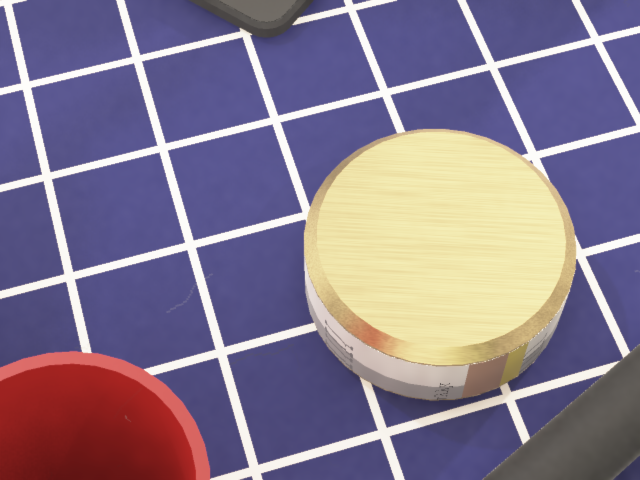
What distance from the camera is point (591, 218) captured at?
1.403 ft

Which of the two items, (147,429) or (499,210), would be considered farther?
(499,210)

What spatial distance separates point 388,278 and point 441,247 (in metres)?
0.020

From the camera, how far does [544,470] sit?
0.356 meters

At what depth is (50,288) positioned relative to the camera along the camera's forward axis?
41.5 centimetres

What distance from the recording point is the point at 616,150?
1.449 feet

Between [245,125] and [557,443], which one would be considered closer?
[557,443]

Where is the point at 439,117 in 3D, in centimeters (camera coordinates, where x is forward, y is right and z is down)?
(44.9, 4.3, -4.4)

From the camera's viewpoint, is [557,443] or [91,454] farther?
[557,443]

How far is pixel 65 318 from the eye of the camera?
410mm

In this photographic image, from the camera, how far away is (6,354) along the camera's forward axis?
403mm

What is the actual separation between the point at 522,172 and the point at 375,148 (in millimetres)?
48

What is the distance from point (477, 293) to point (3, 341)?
0.155 metres

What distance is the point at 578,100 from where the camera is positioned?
453mm

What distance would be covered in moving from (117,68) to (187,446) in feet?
0.725

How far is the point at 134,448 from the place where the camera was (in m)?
0.312

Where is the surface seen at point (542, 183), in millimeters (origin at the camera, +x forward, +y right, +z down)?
(393, 70, -18)
